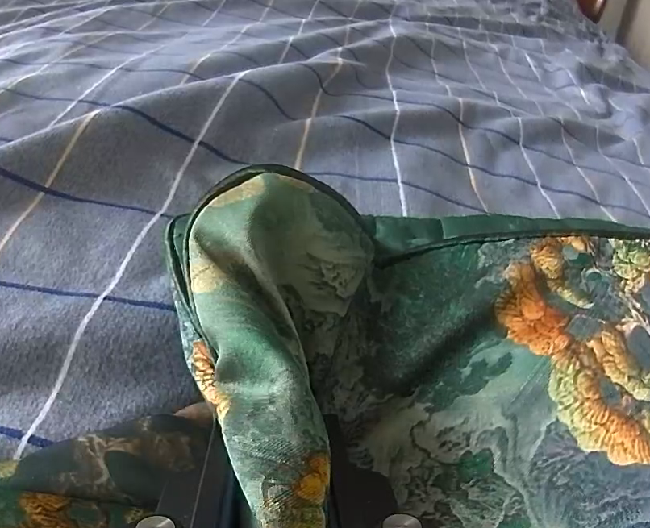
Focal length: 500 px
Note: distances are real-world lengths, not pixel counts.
What's the straight distance from the spot at (146, 45) over to the spot at (510, 123)?

Around 287 millimeters.

Which of the spot at (139, 4) or the spot at (242, 315) is the shorter distance from the camera?

The spot at (242, 315).

Would the spot at (168, 189) be farther from the viewpoint than the spot at (510, 123)?

No.

Work out whether the spot at (193, 18) or the spot at (146, 45) is the more distant one.

The spot at (193, 18).

So how far away from us is the spot at (108, 308) in this picture?

Around 139 millimeters.

